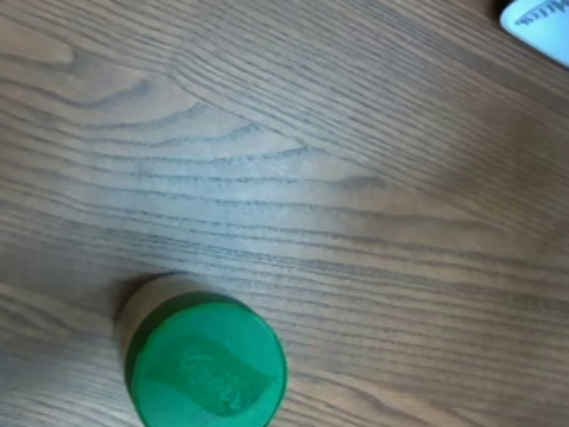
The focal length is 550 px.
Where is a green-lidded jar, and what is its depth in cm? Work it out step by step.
Position in the image: (205, 358)
Edge pixels: (141, 419), (250, 310)
Apparent size = √((250 − 141)² + (419 − 310)²) = 154 px
Physical size ≈ 6.1 cm
Depth = focal length × physical size / apparent size = 550 × 6.1 / 154 = 21.8 cm
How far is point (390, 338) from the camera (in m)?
0.342
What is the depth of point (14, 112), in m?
0.268
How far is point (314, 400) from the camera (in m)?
0.334
